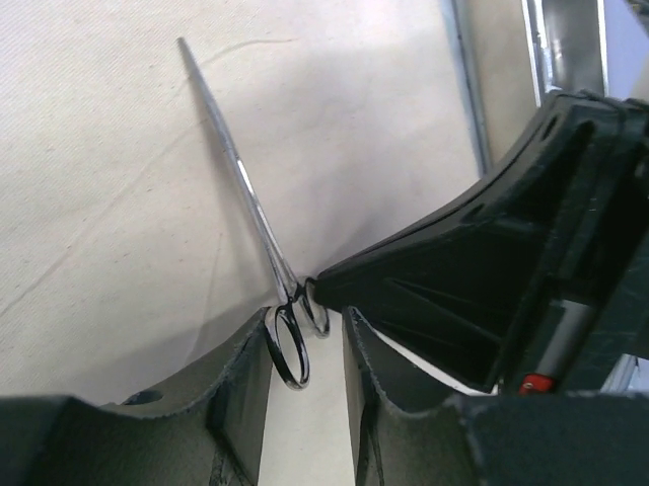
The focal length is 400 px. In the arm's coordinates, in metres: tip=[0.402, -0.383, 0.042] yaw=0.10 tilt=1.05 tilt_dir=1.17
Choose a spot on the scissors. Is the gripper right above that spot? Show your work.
Scissors: pixel (298, 308)
Going straight down, the gripper lands at: (279, 305)
Offset right in the picture ≈ 0.010 m
Offset up in the picture ≈ -0.002 m
Picture right, in the arm's axes = (cos(yaw), sin(yaw)) = (cos(0.10), sin(0.10)) = (0.995, 0.100)
Picture up, in the arm's axes = (-sin(yaw), cos(yaw)) = (-0.100, 0.995)
Move = offset right * picture right + offset up * picture up = 0.010 * (0.995, 0.100) + (-0.002) * (-0.100, 0.995) = (0.010, -0.001) m
Target = tip + move = (0.402, -0.383) + (0.010, -0.001) = (0.412, -0.384) m
Distance to move = sqrt(0.010^2 + (-0.001)^2) = 0.010 m
Lined up (within 0.02 m)? 0.010 < 0.02, so yes
